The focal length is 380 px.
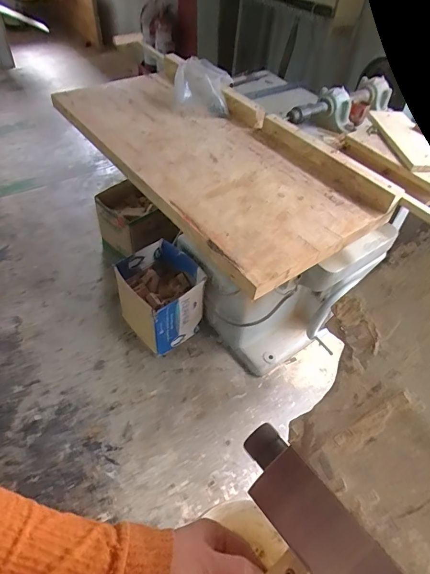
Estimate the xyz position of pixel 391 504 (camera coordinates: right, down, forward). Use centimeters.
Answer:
(13.5, 16.6, 29.4)

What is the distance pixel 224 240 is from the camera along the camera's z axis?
803 millimetres

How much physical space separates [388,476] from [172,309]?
42.87 inches

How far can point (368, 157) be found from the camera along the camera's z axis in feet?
3.689

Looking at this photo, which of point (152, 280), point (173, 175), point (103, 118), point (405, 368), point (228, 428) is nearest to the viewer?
point (405, 368)

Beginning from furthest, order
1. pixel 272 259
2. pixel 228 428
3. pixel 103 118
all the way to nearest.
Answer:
pixel 228 428 → pixel 103 118 → pixel 272 259

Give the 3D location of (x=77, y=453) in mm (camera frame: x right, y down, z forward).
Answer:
(-449, 547, 1259)

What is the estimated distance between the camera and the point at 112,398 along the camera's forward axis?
1.387 m

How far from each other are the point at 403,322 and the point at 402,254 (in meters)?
0.071

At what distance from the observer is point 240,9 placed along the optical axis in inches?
80.65

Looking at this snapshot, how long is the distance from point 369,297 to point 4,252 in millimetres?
1835

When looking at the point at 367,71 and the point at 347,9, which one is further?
the point at 347,9

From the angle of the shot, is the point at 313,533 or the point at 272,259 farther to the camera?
the point at 272,259

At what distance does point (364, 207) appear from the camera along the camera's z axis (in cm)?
92.0

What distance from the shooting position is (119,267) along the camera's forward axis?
4.857ft

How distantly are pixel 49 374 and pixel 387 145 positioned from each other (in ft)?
4.503

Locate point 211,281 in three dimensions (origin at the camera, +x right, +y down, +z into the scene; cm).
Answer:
(-1.2, -2.3, 146.2)

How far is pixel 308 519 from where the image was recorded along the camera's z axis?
0.348 meters

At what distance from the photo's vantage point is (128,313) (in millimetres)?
1581

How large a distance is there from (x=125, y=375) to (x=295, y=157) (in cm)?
98.8

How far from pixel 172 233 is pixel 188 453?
0.896m

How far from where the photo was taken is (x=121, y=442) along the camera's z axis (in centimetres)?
129.6
